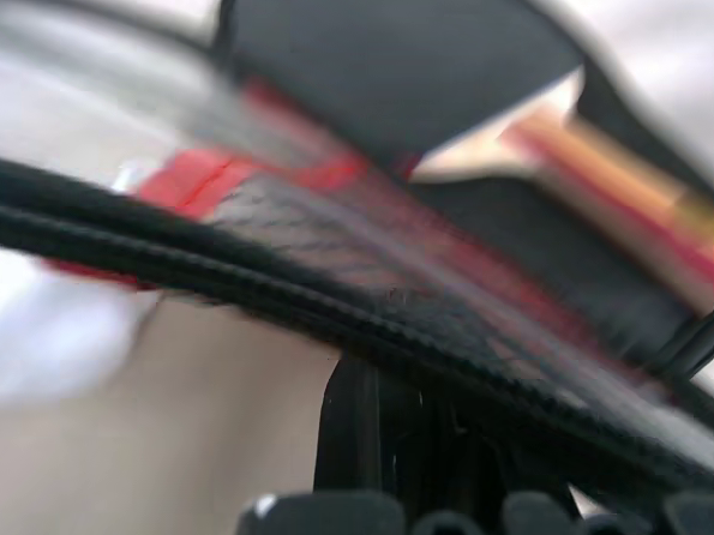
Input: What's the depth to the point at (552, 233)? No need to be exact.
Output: 7 inches.
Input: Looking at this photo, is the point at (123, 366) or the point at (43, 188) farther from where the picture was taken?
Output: The point at (123, 366).
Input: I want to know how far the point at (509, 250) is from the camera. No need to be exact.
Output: 7 inches.
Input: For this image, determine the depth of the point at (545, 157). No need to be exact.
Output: 7 inches.
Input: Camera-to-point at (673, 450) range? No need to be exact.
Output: 3 inches.
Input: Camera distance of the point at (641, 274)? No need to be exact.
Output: 7 inches.
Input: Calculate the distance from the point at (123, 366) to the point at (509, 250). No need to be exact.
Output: 6 inches.
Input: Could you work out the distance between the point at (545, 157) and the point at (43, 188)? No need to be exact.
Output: 7 inches.
